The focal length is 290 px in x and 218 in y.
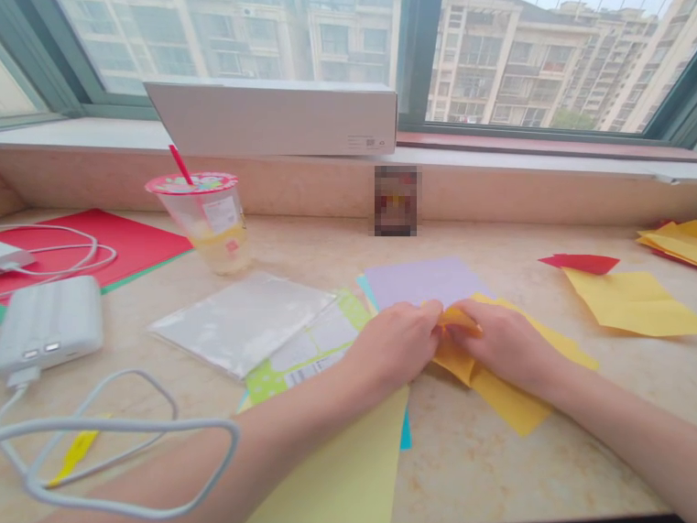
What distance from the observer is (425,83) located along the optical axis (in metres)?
0.577

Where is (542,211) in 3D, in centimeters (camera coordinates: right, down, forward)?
(42.7, -14.3, 56.2)

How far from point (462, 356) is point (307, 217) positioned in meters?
0.459

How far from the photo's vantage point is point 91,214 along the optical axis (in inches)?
26.51

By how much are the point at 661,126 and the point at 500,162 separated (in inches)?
24.96

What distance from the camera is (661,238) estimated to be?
478 mm

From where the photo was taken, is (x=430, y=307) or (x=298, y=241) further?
(x=298, y=241)

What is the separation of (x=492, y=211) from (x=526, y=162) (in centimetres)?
15.0

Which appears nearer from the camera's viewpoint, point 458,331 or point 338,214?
point 458,331

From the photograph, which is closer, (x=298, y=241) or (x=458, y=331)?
(x=458, y=331)

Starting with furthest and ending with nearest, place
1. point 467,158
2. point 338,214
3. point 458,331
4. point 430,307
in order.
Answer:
point 338,214
point 467,158
point 458,331
point 430,307

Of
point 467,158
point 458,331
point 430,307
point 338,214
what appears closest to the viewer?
point 430,307

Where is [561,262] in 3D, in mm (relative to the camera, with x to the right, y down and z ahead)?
(359, 7, 436)

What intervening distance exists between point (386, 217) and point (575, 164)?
0.423 m

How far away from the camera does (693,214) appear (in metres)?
0.517

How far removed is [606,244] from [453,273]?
0.367 meters

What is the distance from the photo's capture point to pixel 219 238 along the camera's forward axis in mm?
419

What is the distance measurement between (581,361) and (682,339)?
15.8 cm

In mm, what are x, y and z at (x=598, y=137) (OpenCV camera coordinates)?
(647, -424, 597)

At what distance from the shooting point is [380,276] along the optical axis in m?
0.452

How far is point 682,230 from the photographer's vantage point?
481 mm

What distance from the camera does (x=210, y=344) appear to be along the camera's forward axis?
0.367 m

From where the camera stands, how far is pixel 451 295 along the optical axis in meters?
0.412
